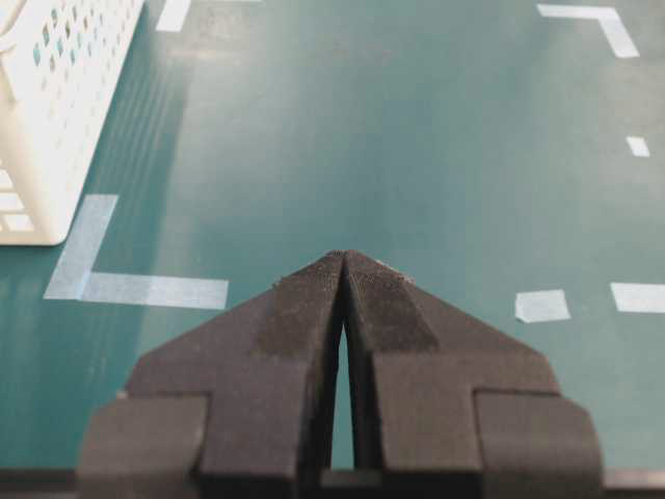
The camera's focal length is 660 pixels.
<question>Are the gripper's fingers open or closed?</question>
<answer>Closed.</answer>
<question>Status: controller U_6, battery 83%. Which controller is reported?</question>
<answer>The reported controller is U_6.</answer>
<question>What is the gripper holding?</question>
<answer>The gripper isn't holding anything.</answer>
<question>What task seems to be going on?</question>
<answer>Unclear; perhaps moving items to or from a basket.</answer>
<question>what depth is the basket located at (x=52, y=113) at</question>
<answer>30.8 cm</answer>
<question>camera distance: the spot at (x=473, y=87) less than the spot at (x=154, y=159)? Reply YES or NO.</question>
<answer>NO</answer>
